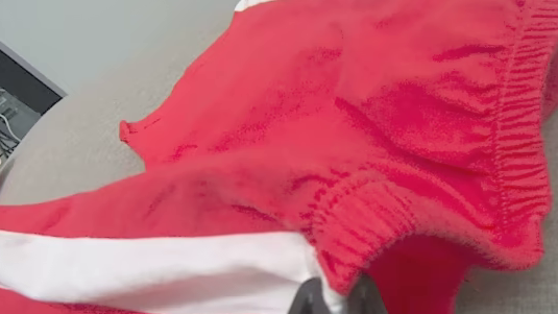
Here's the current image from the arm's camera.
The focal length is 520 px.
<question>i need the depth for the spot at pixel column 500, row 22
Options: 0.18 m | 0.12 m</question>
<answer>0.18 m</answer>
<question>Let me check the distance from the spot at pixel column 399, row 102 to the spot at pixel column 500, row 22.
Options: 0.04 m | 0.03 m</question>
<answer>0.04 m</answer>
<question>Which sits further from the lens, the spot at pixel column 306, row 112 or the spot at pixel column 399, row 102?
Options: the spot at pixel column 399, row 102 | the spot at pixel column 306, row 112</question>
<answer>the spot at pixel column 306, row 112</answer>
<question>Let me know the depth of the spot at pixel column 549, row 140.
Options: 0.34 m | 0.18 m</question>
<answer>0.18 m</answer>
<question>How far is the spot at pixel column 549, row 140 to the spot at pixel column 456, row 58?
Options: 0.09 m | 0.04 m</question>
<answer>0.04 m</answer>
<question>Please tell me the depth of the spot at pixel column 456, row 58 as seen from the camera.
Options: 0.33 m | 0.19 m</question>
<answer>0.19 m</answer>
<question>Give me the range from the camera to the spot at pixel column 180, row 4.
Options: 1.37 m | 0.37 m | 0.89 m | 0.58 m</question>
<answer>0.89 m</answer>
